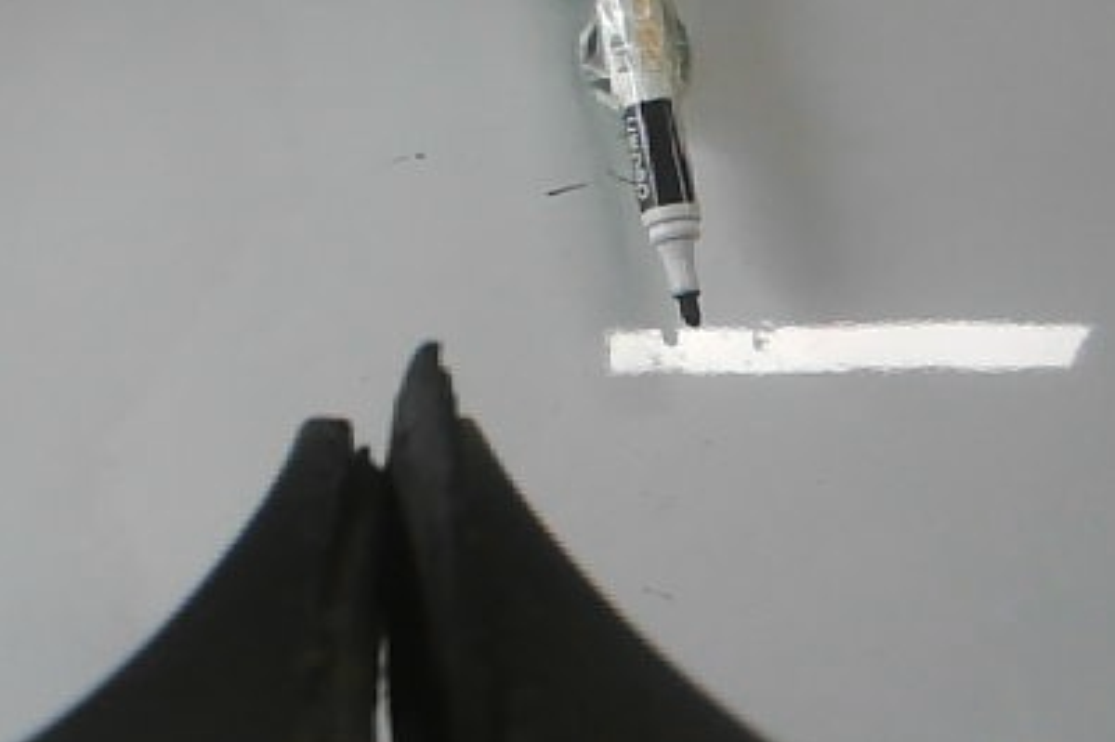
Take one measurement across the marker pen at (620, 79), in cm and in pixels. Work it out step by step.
Physical span: about 2.8 cm
Opposite edges: (585, 82), (685, 75)
Span in the image = sqrt((685 - 585)^2 + (82 - 75)^2) = 100 px
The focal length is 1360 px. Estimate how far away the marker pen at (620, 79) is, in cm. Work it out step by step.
Depth = focal length * physical span / span in the image = 1360 * 2.8 / 100 = 38.1 cm
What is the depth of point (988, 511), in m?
0.35
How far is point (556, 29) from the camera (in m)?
0.39
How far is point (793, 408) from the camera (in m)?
0.36
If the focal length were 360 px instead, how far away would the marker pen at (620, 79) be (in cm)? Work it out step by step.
Depth = focal length * physical span / span in the image = 360 * 2.8 / 100 = 10.1 cm
